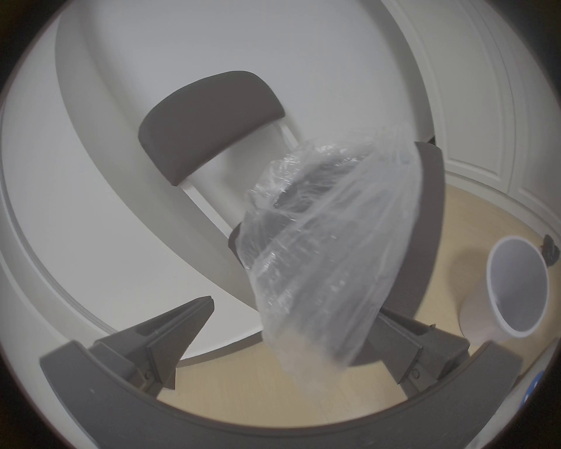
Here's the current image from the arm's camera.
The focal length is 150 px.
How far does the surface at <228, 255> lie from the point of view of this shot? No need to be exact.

20 inches

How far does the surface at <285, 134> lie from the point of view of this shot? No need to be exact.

17 inches

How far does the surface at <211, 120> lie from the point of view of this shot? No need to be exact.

12 inches

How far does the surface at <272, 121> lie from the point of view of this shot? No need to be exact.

15 inches

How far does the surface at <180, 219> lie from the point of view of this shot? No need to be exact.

15 inches

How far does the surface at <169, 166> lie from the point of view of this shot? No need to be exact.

11 inches

